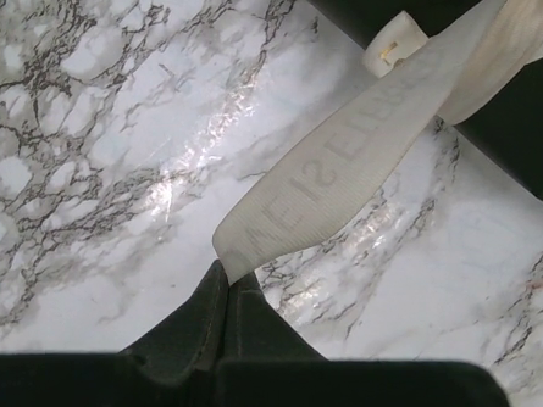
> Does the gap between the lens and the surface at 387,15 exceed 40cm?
Nope
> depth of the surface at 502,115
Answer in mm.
Approximately 220mm.
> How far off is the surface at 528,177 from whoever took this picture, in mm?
Maybe 237mm.
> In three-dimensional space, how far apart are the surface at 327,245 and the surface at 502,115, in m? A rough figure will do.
~0.12m
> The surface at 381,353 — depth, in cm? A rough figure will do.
About 30cm.
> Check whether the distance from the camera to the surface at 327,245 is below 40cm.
Yep
